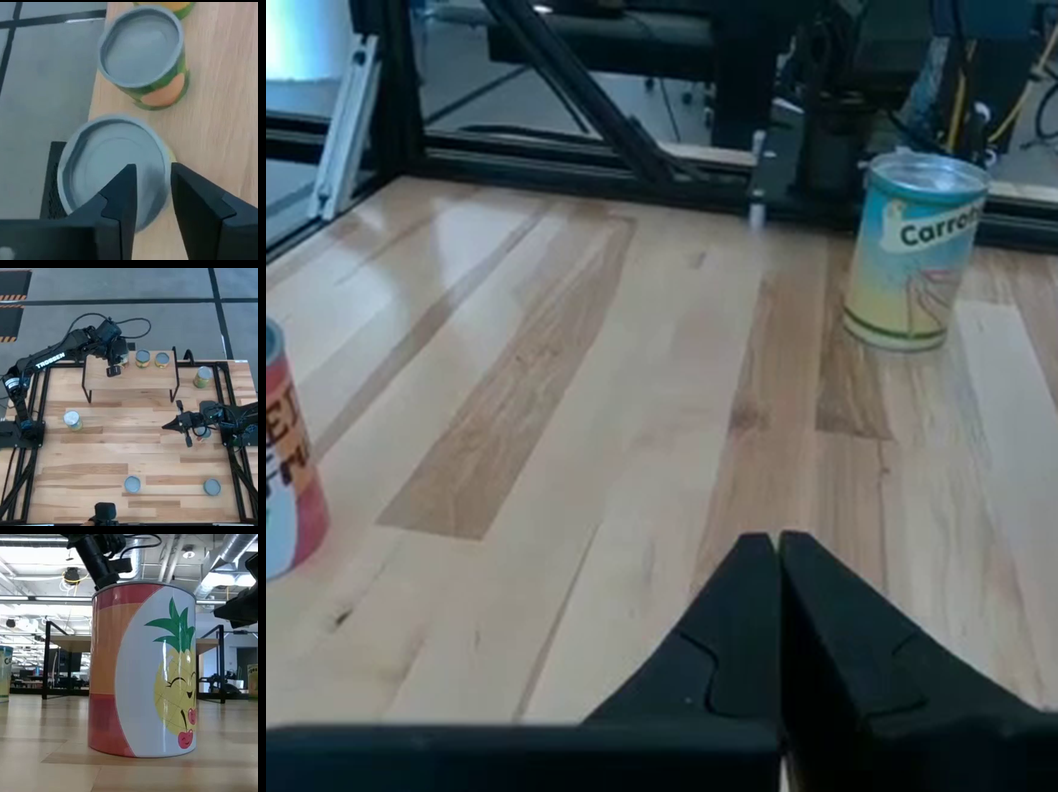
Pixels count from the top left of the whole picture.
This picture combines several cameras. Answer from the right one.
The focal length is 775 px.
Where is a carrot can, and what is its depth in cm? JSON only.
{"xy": [910, 252], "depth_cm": 43.4}
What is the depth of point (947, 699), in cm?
6.1
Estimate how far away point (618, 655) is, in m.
0.28
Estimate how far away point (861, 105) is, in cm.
57.4
